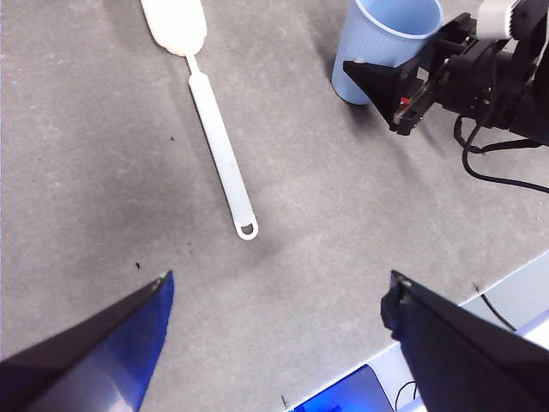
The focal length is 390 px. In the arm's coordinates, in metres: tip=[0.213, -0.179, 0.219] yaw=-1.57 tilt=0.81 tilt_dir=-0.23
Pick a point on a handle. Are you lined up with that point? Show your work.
Handle: at (244, 221)
Where the gripper would land, going straight down: (219, 351)
Gap right in the image ≈ 0.014 m
Gap up in the image ≈ 0.110 m
Image right, in the arm's axes = (cos(yaw), sin(yaw)) = (cos(-1.57), sin(-1.57)) = (0.001, -1.000)
Image up, in the arm's axes = (-sin(yaw), cos(yaw)) = (1.000, 0.001)
Move = gap right · image right + gap up · image up = 0.014 · (0.001, -1.000) + 0.110 · (1.000, 0.001) = (0.110, -0.014) m
Target = tip + move = (0.213, -0.179) + (0.110, -0.014) = (0.323, -0.193) m
Distance to move = √(0.110² + (-0.014)²) = 0.111 m
Lined up (within 0.02 m)? 0.111 ≥ 0.02, so no
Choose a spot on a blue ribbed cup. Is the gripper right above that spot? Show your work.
Blue ribbed cup: at (386, 32)
Where the gripper would land, going straight down: (219, 351)
Gap right in the image ≈ 0.112 m
Gap up in the image ≈ 0.244 m
Image right, in the arm's axes = (cos(yaw), sin(yaw)) = (cos(-1.57), sin(-1.57)) = (0.001, -1.000)
Image up, in the arm's axes = (-sin(yaw), cos(yaw)) = (1.000, 0.001)
Move = gap right · image right + gap up · image up = 0.112 · (0.001, -1.000) + 0.244 · (1.000, 0.001) = (0.244, -0.112) m
Target = tip + move = (0.213, -0.179) + (0.244, -0.112) = (0.457, -0.291) m
Distance to move = √(0.244² + (-0.112)²) = 0.268 m
Lined up (within 0.02 m)? 0.268 ≥ 0.02, so no
